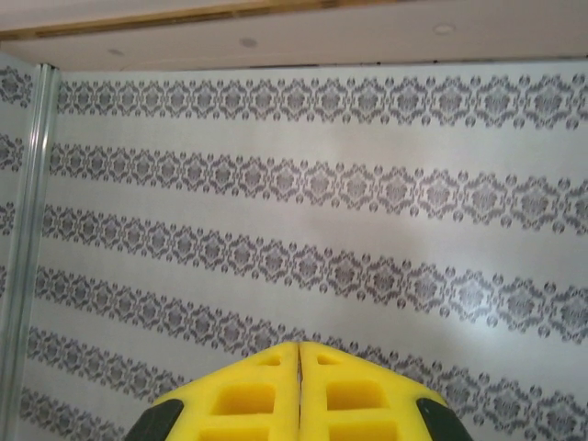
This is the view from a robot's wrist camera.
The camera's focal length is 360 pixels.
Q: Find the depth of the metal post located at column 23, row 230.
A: 761 mm
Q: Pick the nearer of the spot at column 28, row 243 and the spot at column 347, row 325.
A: the spot at column 347, row 325
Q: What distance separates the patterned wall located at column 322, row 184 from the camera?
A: 575 mm
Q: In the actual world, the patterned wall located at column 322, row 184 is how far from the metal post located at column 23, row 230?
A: 652 mm
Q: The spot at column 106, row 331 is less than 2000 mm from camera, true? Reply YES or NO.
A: YES
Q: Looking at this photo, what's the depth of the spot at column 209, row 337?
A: 633 mm
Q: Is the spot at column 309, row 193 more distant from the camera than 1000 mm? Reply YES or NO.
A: NO
